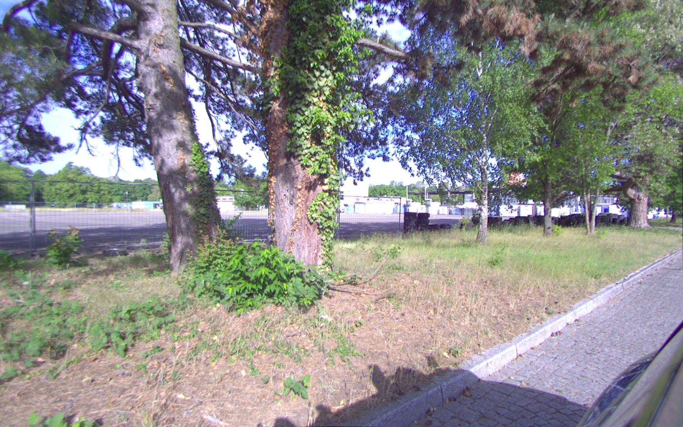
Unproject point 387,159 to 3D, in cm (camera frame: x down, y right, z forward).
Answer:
(-167, 176, 1231)

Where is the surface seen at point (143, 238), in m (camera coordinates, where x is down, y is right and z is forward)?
(0.65, -4.55, 8.28)

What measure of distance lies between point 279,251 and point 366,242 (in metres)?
6.74

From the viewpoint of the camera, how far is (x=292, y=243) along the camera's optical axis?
455 cm

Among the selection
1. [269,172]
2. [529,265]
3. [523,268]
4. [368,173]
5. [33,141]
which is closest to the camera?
[269,172]

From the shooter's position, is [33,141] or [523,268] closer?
[523,268]

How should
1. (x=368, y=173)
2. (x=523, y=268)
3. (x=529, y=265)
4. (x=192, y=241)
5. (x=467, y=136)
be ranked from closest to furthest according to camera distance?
(x=192, y=241)
(x=523, y=268)
(x=529, y=265)
(x=368, y=173)
(x=467, y=136)

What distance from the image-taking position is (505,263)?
7191 millimetres

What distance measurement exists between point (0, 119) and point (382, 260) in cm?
979

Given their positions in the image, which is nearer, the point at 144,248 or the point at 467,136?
the point at 144,248

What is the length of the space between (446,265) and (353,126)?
13.1ft

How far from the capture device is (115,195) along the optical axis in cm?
1054

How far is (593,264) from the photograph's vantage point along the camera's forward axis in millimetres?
7772

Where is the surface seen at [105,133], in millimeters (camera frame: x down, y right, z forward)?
(-2239, -7126, 10874)

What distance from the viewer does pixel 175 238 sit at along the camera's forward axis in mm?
5647

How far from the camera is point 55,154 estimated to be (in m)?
11.0

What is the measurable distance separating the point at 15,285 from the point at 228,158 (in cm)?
707

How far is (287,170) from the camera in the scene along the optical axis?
4548mm

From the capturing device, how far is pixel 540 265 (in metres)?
7.05

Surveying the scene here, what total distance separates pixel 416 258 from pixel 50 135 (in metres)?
12.0

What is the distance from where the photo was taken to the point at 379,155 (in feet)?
39.9

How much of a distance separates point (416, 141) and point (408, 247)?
15.6ft

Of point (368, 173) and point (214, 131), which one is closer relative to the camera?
point (214, 131)
